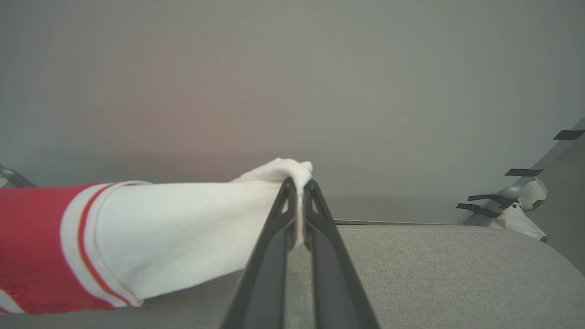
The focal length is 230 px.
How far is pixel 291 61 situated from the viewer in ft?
0.905

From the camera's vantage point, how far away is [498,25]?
0.237 m

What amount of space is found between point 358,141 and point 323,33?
17.6 centimetres

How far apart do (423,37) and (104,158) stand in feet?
1.801

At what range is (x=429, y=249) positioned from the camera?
25.6 centimetres

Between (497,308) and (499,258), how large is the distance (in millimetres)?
68

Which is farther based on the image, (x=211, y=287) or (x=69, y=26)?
(x=69, y=26)

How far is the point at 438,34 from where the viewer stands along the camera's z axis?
9.77 inches

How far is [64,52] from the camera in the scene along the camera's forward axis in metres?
0.274

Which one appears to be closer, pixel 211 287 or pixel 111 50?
pixel 211 287

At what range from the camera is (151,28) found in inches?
9.95

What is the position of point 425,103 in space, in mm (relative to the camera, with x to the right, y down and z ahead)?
(189, -84, 312)

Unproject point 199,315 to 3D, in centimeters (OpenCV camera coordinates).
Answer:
(-8.5, 14.1, 20.3)

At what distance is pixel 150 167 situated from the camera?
0.431 m

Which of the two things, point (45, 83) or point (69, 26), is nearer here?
point (69, 26)

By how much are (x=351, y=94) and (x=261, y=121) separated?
0.450 ft

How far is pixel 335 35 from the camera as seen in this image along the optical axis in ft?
0.831
